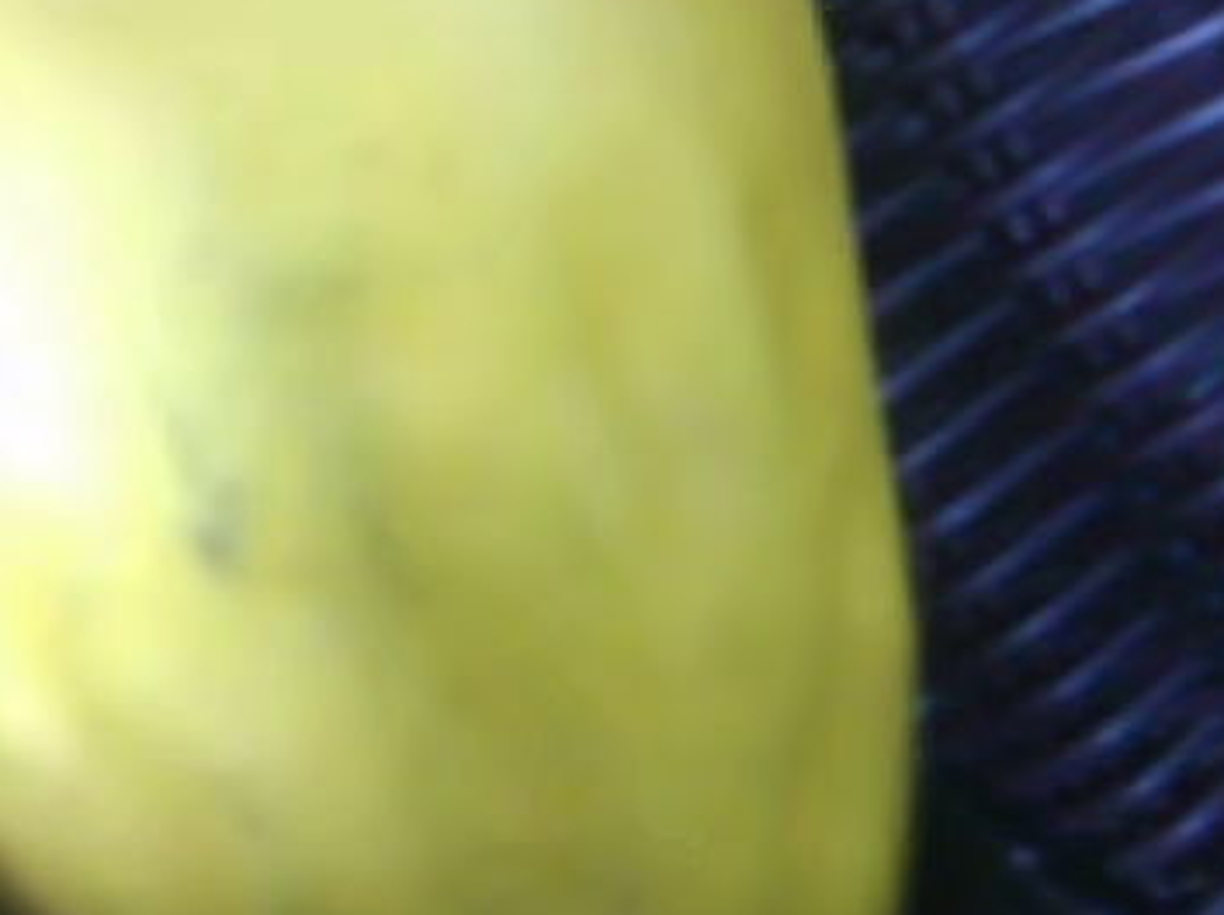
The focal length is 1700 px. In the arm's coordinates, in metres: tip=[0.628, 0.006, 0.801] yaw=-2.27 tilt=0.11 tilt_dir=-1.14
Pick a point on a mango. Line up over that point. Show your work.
Mango: at (313, 424)
Spot straight below the gripper: (422, 865)
Gap right in the image ≈ -0.008 m
Gap up in the image ≈ 0.040 m
Image right, in the arm's axes = (cos(yaw), sin(yaw)) = (cos(-2.27), sin(-2.27)) = (-0.644, -0.765)
Image up, in the arm's axes = (-sin(yaw), cos(yaw)) = (0.765, -0.644)
Move = gap right · image right + gap up · image up = -0.008 · (-0.644, -0.765) + 0.040 · (0.765, -0.644) = (0.036, -0.020) m
Goal = tip + move = (0.628, 0.006) + (0.036, -0.020) = (0.664, -0.014) m
Length of the move = √(0.036² + (-0.020)²) = 0.041 m
Already lined up (within 0.02 m)? 0.041 ≥ 0.02, so no
